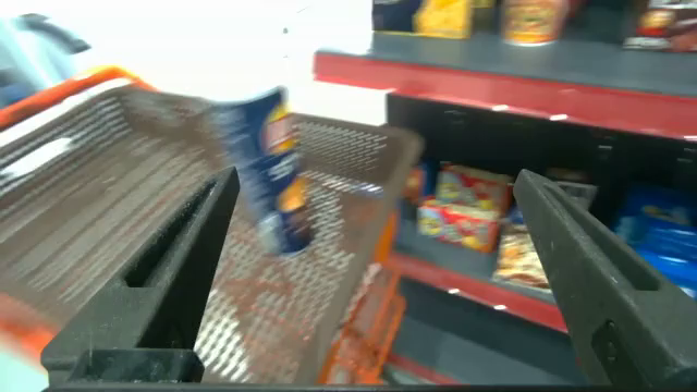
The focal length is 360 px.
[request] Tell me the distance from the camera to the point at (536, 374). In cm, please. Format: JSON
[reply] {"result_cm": 91.9}
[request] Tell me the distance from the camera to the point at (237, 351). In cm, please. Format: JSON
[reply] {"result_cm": 35.8}
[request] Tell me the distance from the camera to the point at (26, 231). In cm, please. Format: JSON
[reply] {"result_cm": 46.7}
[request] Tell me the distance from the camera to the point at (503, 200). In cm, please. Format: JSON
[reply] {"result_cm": 74.7}
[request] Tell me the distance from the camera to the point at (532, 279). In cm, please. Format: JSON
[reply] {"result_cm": 66.1}
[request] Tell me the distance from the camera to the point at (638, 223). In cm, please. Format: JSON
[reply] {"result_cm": 61.6}
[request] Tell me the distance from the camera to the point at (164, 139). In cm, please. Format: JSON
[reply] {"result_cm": 57.6}
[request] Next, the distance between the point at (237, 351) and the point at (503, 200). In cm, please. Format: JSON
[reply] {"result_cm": 60.3}
